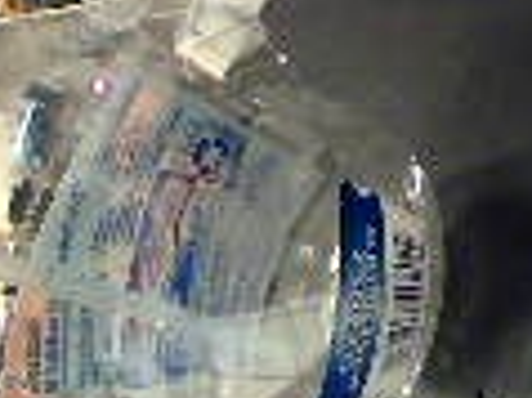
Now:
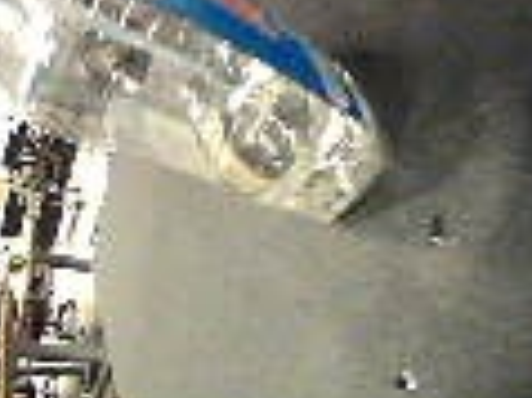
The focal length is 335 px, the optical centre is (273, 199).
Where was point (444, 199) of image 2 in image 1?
[490, 376]
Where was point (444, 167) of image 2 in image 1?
[490, 353]
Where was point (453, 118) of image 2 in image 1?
[499, 313]
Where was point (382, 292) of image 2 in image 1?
out of view
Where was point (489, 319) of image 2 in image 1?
out of view
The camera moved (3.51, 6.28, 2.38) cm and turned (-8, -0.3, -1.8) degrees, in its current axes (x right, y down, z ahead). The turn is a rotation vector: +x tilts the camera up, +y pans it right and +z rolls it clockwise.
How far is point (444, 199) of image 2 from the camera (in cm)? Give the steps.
Match in image 1: (490, 376)
Lens distortion: too large to triangulate
Estimated depth ≈ 10.3 cm
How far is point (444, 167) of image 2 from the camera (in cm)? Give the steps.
Match in image 1: (490, 353)
Lens distortion: too large to triangulate
Estimated depth ≈ 10.6 cm
